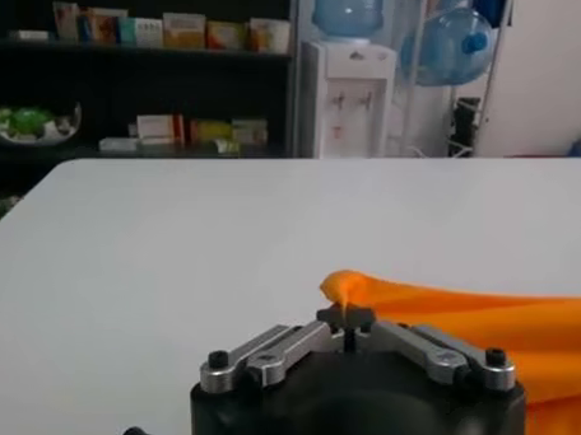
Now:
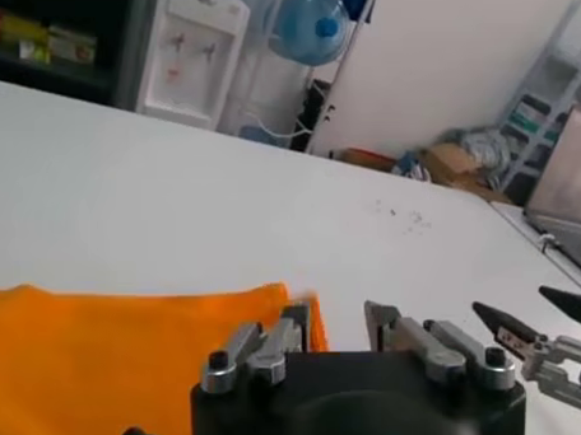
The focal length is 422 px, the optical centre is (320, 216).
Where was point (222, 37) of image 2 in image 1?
[375, 84]
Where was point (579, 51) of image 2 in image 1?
out of view
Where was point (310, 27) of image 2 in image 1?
[451, 49]
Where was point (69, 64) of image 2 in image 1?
[249, 147]
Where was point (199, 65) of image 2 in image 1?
[360, 115]
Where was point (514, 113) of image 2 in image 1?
out of view
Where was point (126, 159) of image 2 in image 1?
[417, 195]
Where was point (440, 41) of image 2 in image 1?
out of view
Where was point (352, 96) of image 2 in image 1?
[499, 103]
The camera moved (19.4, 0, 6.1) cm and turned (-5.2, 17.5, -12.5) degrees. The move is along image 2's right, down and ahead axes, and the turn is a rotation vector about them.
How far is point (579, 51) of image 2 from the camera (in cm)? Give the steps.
Same point in image 1: out of view, so can't triangulate
Depth ≈ 247.1 cm
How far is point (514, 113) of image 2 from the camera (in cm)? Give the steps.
Same point in image 1: out of view, so can't triangulate
Depth ≈ 256.3 cm
